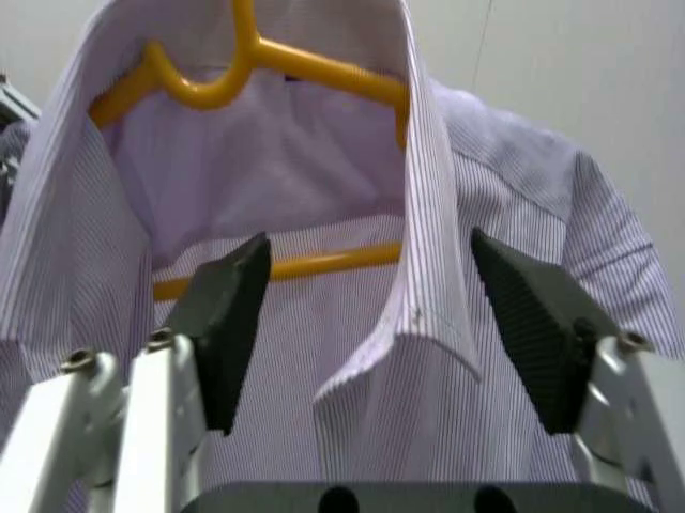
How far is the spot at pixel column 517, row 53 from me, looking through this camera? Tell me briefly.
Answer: Looks like 60.1 centimetres.
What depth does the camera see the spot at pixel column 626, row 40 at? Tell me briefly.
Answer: Somewhere near 53.7 centimetres.
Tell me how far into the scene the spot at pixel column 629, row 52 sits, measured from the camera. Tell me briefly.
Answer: Its depth is about 53.4 centimetres.
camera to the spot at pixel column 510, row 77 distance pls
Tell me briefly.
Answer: Somewhere near 60.3 centimetres.
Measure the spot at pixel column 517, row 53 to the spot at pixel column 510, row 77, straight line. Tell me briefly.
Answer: I'd say 3.3 centimetres.
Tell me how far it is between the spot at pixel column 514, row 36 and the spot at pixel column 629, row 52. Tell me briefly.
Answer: My estimate is 17.0 centimetres.
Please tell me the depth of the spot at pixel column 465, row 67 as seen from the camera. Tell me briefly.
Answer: Its depth is about 63.7 centimetres.
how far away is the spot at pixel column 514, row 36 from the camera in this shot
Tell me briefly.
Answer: About 60.6 centimetres from the camera.
